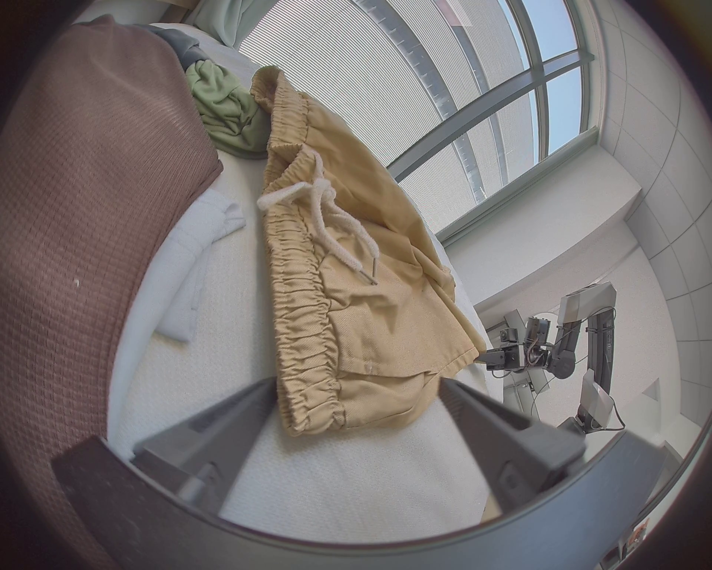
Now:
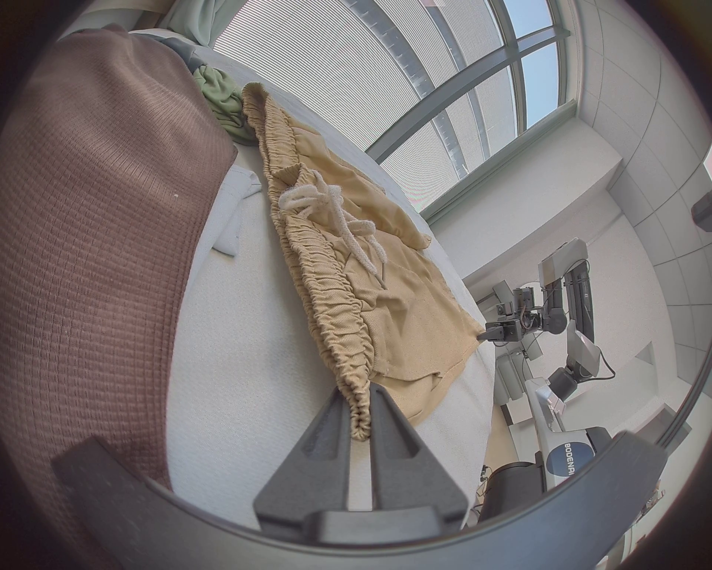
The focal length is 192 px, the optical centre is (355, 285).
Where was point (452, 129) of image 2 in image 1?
[471, 151]
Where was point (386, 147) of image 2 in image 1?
[406, 166]
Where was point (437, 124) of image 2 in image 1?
[457, 145]
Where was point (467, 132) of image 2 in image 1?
[488, 156]
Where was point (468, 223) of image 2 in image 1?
[482, 249]
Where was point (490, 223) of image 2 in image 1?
[505, 250]
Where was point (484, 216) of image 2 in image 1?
[500, 243]
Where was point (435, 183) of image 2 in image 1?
[452, 206]
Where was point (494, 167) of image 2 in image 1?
[513, 192]
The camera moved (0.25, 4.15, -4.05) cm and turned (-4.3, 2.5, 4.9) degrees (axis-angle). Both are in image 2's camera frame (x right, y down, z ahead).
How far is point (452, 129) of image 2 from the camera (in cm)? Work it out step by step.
In image 1: (471, 151)
Lens distortion: too large to triangulate
Depth by eye ≈ 124.4 cm
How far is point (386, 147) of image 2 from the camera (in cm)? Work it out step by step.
In image 1: (406, 166)
Lens distortion: too large to triangulate
Depth by eye ≈ 125.0 cm
